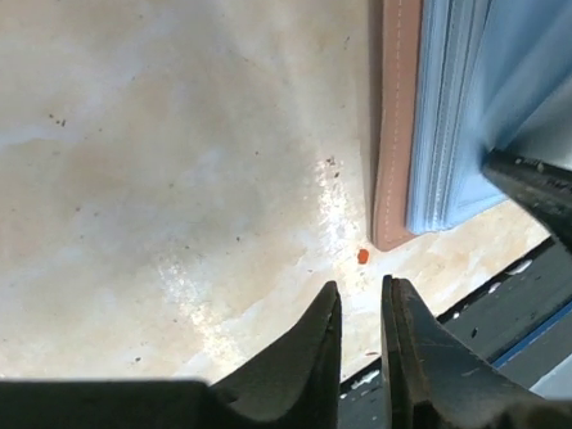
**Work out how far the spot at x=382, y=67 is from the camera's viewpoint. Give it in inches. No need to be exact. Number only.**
6

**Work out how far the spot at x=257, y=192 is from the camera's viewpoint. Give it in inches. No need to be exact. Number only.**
6

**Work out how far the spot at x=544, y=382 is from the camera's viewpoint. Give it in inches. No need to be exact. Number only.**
13

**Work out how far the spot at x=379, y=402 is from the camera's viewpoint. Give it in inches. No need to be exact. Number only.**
10

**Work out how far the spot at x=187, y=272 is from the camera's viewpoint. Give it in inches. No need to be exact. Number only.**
7

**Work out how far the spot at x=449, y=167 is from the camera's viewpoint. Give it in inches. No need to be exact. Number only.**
7

